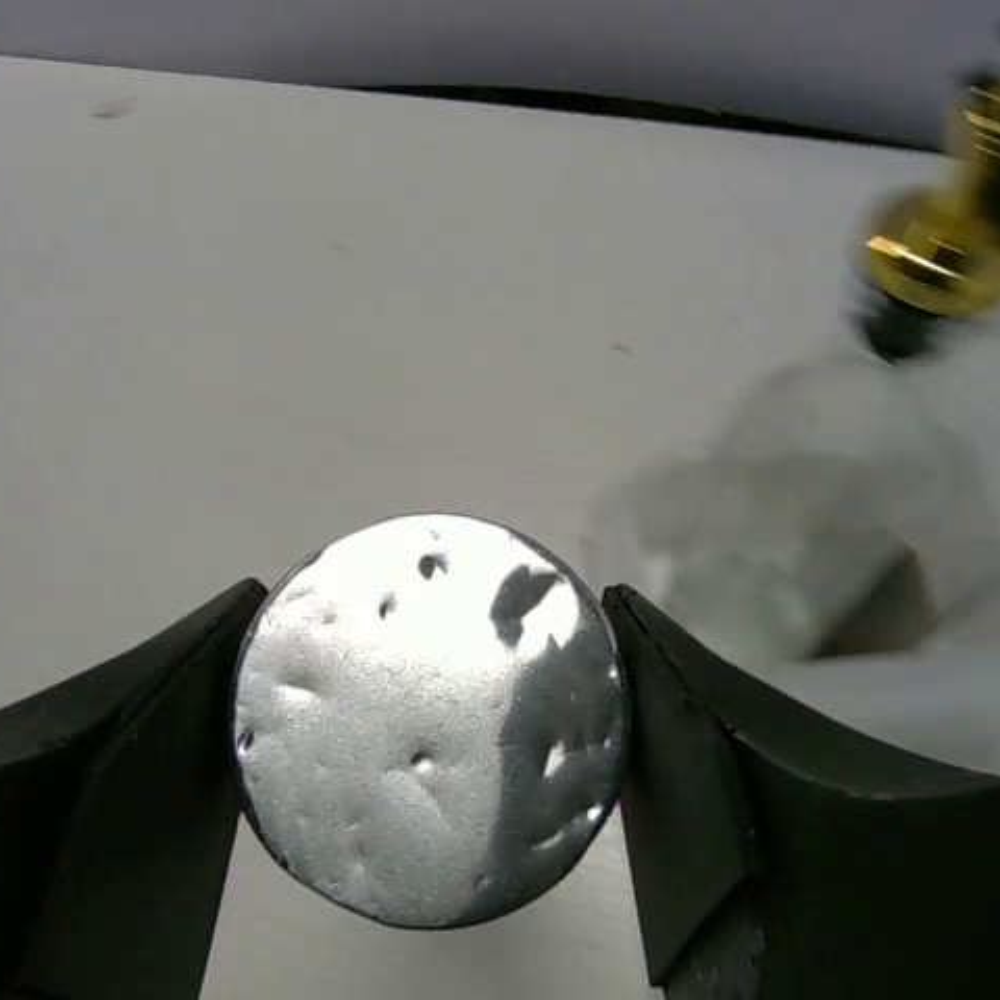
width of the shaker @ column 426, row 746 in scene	2.1 in
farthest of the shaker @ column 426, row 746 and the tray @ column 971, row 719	the tray
